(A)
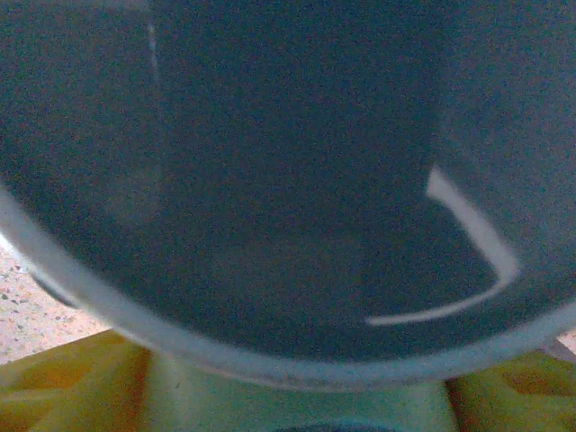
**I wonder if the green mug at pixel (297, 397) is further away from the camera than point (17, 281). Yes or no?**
no

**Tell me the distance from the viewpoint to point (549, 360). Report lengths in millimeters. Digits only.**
70

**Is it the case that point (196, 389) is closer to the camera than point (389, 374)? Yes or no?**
no

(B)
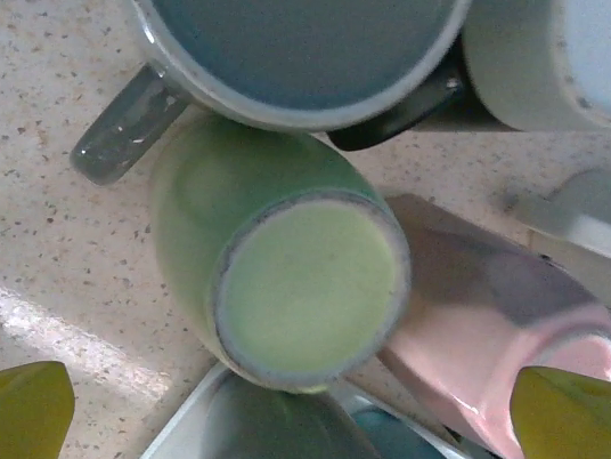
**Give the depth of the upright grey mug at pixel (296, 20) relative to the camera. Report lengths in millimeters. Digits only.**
87

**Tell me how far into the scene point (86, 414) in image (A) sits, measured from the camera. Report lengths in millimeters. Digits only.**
64

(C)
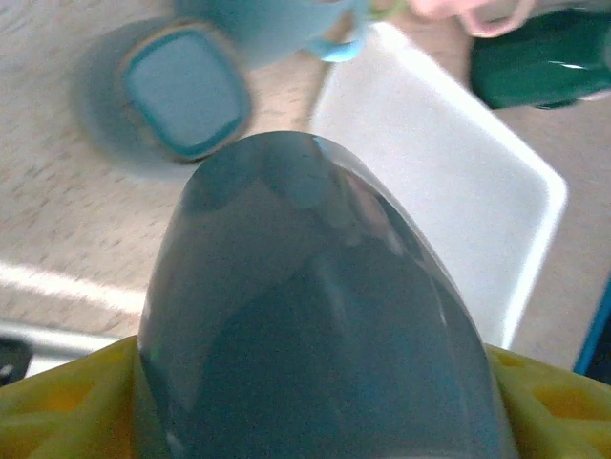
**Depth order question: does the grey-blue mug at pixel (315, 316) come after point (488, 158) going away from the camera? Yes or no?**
no

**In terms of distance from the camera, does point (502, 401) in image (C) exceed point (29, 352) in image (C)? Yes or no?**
no

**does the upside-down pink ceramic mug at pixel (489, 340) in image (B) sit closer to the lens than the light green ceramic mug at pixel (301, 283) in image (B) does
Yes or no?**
no

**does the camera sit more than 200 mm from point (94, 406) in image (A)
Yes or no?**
no

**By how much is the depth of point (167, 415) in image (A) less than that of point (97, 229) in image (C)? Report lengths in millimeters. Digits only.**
167

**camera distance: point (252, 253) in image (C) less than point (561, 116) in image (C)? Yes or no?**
yes

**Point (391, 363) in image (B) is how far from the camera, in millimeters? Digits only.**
189

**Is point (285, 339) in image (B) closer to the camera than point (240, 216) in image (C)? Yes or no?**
no

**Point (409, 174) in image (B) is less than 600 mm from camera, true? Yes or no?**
yes

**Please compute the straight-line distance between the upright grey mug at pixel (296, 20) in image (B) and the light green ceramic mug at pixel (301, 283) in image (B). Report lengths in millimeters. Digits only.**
61

